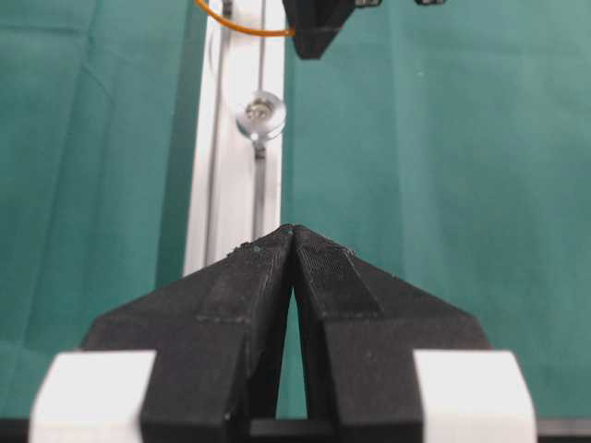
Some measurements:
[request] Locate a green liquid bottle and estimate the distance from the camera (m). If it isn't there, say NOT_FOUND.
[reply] NOT_FOUND
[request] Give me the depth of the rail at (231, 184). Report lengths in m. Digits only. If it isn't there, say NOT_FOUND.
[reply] 0.330
